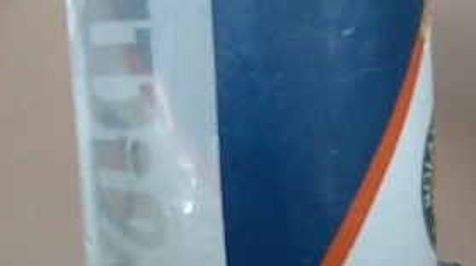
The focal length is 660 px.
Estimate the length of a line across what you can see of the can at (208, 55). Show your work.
Actual size ≈ 6.3 cm
Endpoints: (72, 60), (428, 49)
Apparent size = sqrt((428 - 72)^2 + (60 - 49)^2) = 356 px
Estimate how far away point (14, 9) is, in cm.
82.6
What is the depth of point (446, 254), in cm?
46.2
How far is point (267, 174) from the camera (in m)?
0.10
